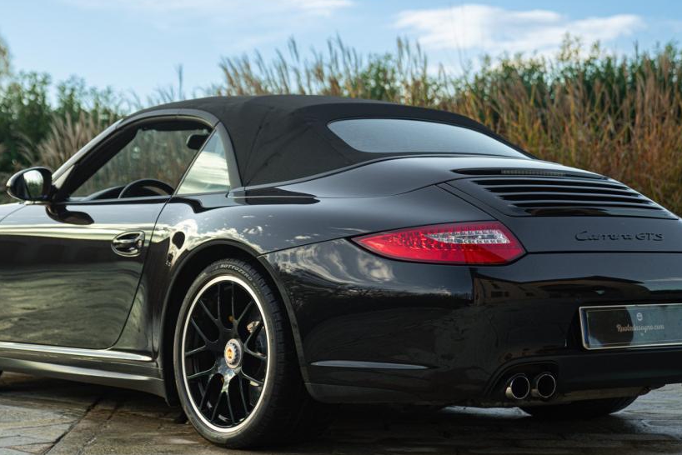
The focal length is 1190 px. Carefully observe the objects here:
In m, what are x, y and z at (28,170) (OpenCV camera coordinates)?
(-1.46, -0.27, 5.57)

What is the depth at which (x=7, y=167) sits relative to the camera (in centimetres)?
2045

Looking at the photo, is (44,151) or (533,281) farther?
(44,151)

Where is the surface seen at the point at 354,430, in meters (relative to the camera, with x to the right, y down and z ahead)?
(0.06, 0.84, 4.89)

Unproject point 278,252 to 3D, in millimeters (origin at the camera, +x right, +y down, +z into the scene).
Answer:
(-221, 89, 4161)

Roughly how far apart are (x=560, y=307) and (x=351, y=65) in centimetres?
855

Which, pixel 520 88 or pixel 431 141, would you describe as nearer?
pixel 431 141

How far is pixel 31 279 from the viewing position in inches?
215

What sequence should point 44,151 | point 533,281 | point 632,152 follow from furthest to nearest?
point 44,151, point 632,152, point 533,281

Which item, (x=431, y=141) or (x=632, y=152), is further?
(x=632, y=152)

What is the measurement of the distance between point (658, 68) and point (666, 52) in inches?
8.8

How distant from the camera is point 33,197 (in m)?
5.53

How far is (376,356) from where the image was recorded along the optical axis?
3923 mm

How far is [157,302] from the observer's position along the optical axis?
470cm

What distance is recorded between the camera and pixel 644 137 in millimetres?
10118

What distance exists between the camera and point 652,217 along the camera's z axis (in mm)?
4309

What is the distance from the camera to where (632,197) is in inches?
174

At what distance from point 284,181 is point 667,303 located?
1.47 m

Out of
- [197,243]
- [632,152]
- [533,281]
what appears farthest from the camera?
[632,152]

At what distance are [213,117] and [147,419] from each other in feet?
4.49

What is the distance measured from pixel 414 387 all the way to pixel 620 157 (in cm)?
672

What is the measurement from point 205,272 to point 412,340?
98 cm

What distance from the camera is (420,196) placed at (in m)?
4.03
